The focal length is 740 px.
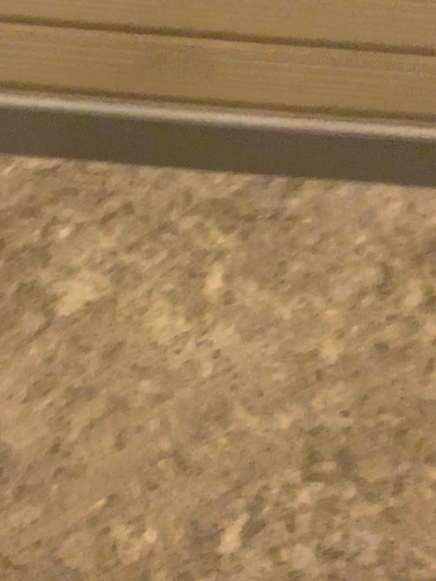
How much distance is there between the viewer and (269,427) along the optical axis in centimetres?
243

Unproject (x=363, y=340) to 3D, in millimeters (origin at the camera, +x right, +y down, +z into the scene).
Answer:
(547, 188, 2829)

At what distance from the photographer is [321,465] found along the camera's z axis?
2.32 metres

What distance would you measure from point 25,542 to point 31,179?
2007mm

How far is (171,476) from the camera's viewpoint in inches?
87.5

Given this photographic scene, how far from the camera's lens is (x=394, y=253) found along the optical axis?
132 inches

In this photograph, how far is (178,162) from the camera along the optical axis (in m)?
3.68

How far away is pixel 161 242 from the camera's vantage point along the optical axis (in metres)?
3.22

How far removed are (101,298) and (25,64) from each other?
128 centimetres

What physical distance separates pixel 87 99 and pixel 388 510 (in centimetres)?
230

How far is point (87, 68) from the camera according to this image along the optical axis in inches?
134

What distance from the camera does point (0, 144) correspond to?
362 centimetres

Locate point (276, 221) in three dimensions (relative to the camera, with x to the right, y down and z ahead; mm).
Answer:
(269, -319, 3461)

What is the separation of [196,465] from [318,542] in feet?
1.39

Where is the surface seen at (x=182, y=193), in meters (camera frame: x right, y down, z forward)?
(-0.17, -0.46, 3.56)

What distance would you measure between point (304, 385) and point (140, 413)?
588mm

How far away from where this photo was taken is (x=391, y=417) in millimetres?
2518
